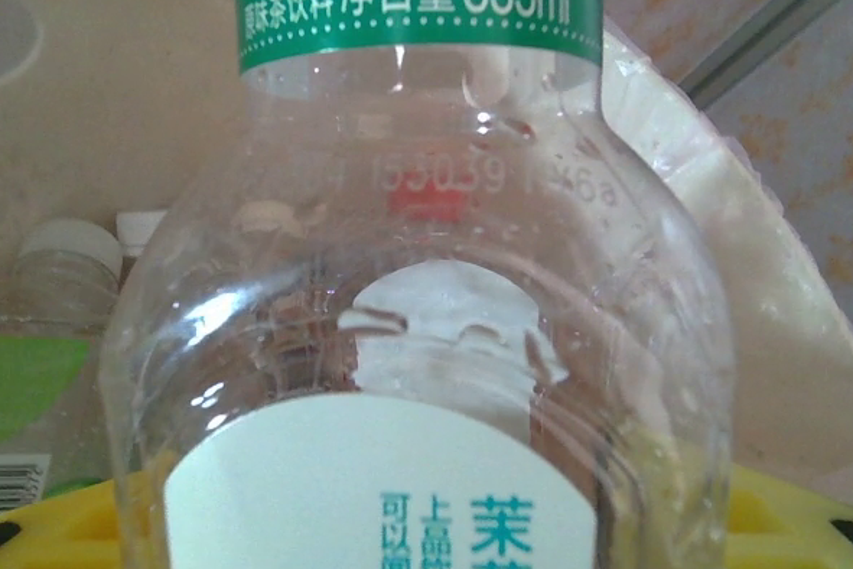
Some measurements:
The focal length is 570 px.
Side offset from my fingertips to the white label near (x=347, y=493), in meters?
Left: 0.006 m.

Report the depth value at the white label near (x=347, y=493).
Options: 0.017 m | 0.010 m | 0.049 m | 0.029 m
0.049 m

